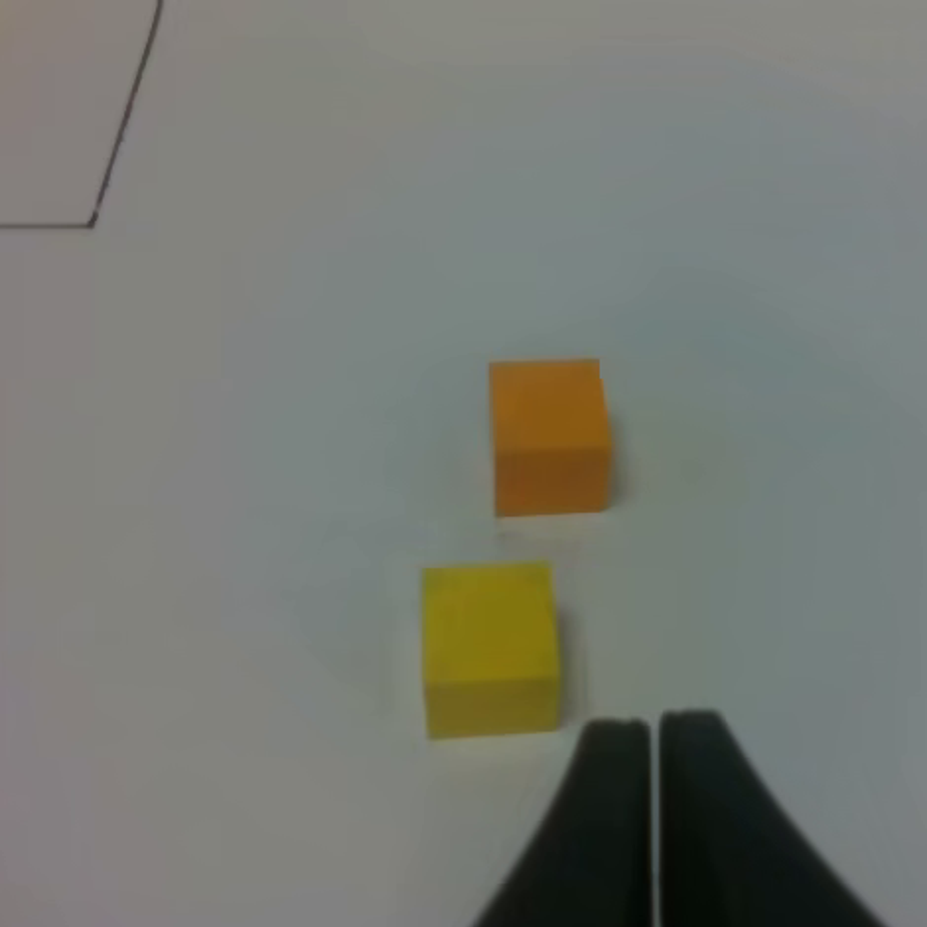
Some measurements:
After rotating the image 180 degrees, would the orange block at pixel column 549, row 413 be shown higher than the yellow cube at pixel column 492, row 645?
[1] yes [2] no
[2]

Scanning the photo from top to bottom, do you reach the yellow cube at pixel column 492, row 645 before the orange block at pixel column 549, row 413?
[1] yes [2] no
[2]

